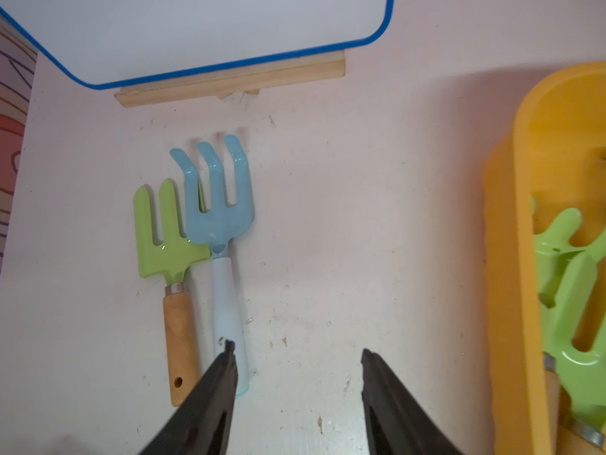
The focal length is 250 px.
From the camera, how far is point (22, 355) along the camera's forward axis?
0.238m

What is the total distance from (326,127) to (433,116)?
0.099 metres

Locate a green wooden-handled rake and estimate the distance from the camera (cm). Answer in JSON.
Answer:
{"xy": [166, 243], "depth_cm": 23.9}

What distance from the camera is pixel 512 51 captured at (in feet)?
0.801

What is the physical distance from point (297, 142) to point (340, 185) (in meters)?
0.060

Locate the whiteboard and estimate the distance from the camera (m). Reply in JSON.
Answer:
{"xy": [186, 30], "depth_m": 0.200}

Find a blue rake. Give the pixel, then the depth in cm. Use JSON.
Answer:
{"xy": [219, 221], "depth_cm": 23.7}

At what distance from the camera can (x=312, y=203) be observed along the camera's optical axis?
9.26 inches

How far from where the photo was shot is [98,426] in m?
0.217

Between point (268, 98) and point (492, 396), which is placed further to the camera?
point (268, 98)

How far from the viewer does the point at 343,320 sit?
8.34 inches

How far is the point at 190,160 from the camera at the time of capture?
257mm

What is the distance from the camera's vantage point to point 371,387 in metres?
0.084

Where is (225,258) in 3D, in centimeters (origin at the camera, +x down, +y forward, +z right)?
(2.6, 22.3, -6.9)

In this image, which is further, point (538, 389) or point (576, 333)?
point (576, 333)

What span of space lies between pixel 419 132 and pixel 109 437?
371 mm

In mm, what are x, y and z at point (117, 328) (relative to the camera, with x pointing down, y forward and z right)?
(88, 233, -174)

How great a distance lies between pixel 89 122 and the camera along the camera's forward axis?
286 millimetres

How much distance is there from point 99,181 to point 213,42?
18.7cm
